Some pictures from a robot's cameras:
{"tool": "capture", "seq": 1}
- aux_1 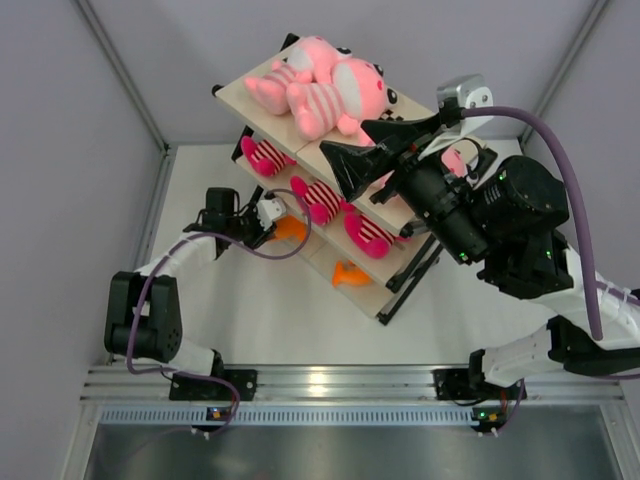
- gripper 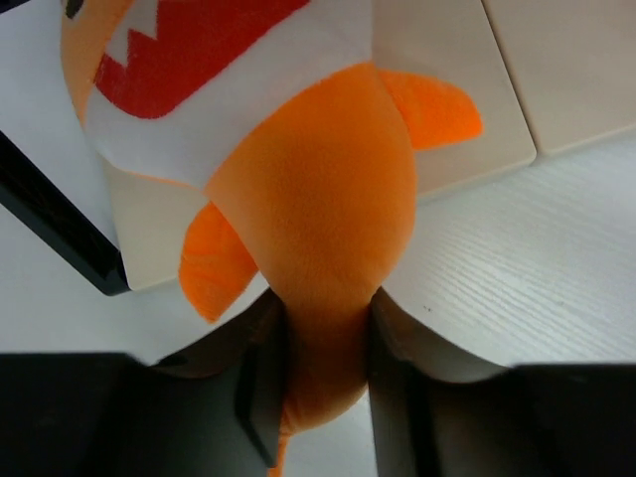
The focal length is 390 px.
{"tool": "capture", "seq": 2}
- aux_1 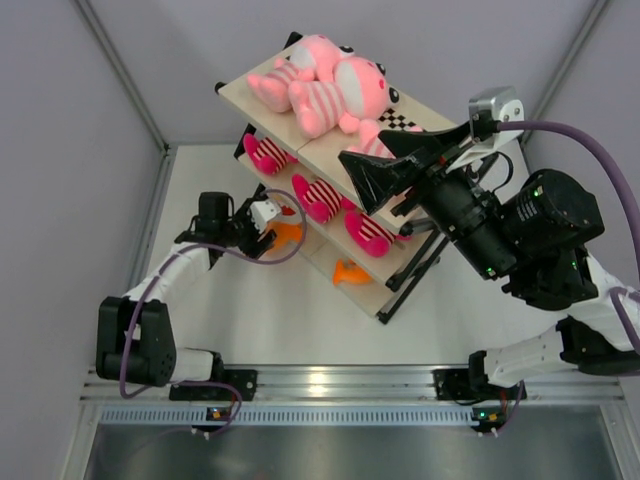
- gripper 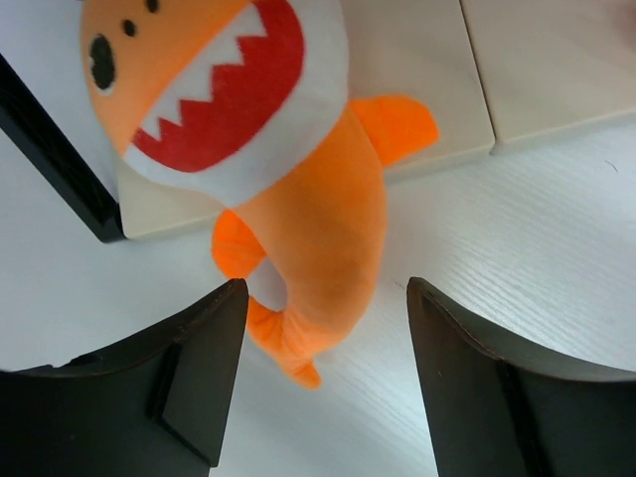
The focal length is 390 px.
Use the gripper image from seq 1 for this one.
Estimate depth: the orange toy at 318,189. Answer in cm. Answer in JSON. {"estimate_cm": 11.8}
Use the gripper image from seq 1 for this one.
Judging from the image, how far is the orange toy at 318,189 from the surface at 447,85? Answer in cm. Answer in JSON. {"estimate_cm": 10.9}
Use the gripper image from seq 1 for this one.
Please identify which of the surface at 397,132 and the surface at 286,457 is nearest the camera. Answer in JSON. {"estimate": "surface at 397,132"}
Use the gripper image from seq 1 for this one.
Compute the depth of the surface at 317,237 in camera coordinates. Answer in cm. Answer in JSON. {"estimate_cm": 11.8}
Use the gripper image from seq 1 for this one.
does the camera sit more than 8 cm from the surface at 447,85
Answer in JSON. {"estimate": true}
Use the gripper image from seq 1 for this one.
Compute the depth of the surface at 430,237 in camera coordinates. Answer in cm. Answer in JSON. {"estimate_cm": 21.2}
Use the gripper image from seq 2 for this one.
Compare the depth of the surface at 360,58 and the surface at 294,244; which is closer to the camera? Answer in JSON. {"estimate": "surface at 294,244"}
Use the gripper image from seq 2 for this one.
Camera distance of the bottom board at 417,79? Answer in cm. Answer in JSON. {"estimate_cm": 21.4}
